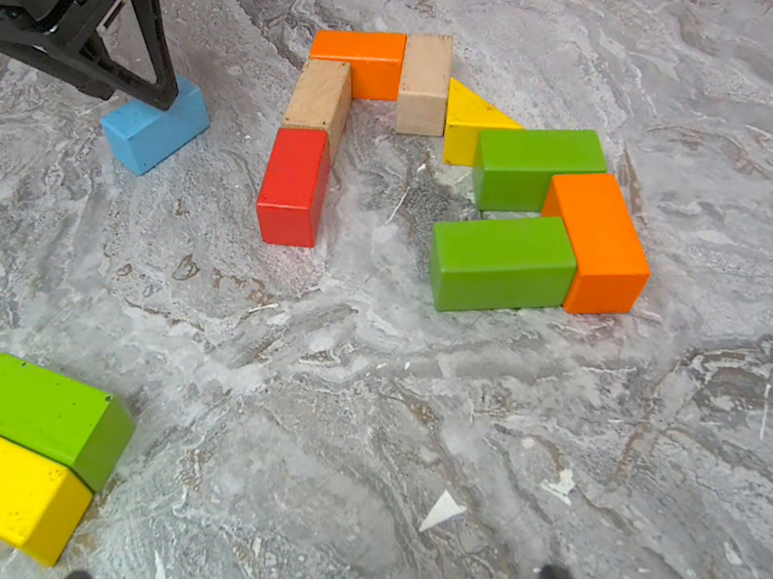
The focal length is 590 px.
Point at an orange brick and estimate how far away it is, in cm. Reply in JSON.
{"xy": [585, 197], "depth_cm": 28.6}
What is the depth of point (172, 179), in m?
0.358
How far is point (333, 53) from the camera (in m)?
0.374
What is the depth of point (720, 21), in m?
0.416
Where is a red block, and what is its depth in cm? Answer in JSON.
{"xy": [296, 175], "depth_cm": 31.2}
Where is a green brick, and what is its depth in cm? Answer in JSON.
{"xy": [37, 407], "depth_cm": 24.0}
